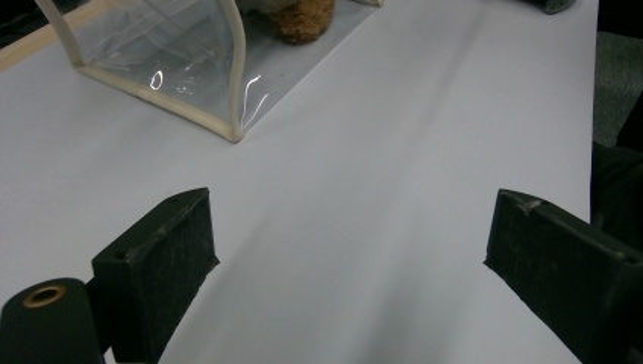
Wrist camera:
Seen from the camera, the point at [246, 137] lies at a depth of 0.26m.
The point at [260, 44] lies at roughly 0.33m from the camera.
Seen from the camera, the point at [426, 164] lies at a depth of 0.24m.
